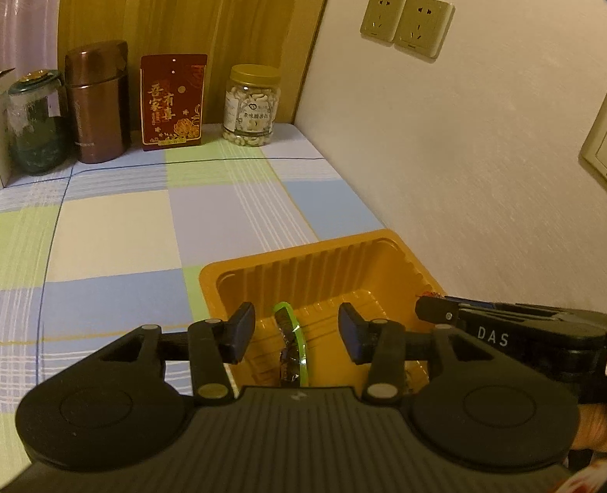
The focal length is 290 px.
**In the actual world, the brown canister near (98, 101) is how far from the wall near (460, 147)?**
~50.7 centimetres

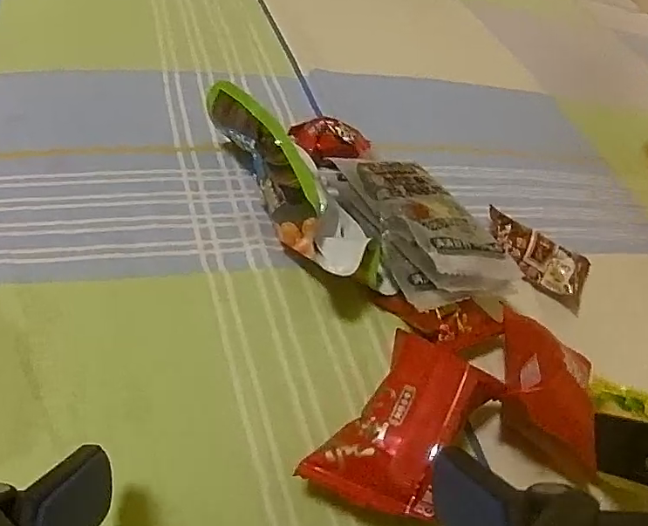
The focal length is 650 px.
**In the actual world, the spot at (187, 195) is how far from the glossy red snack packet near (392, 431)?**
~13.6 centimetres

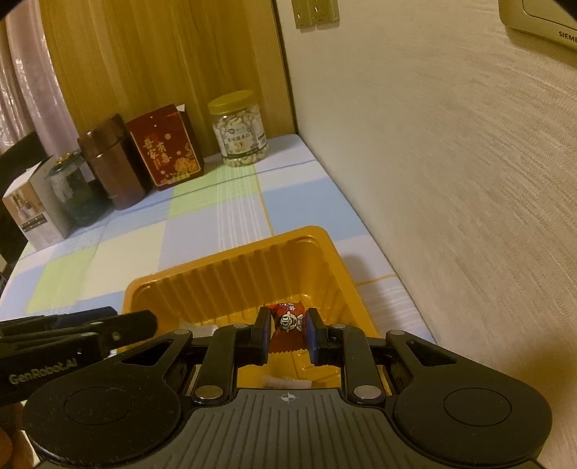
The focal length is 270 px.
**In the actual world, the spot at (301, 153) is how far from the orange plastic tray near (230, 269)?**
~34.5 centimetres

